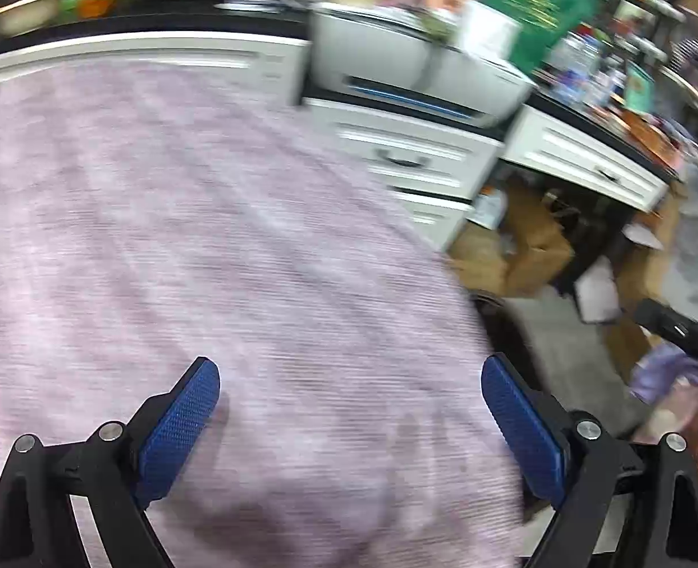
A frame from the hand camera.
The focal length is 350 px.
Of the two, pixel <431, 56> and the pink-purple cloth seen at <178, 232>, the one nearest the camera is the pink-purple cloth seen at <178, 232>.
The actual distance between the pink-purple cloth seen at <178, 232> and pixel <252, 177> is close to 70 mm.
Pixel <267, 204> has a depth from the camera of 212 mm.
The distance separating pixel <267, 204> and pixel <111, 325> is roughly 119 mm.
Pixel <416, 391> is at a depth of 159 mm.
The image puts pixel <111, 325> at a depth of 136 mm.
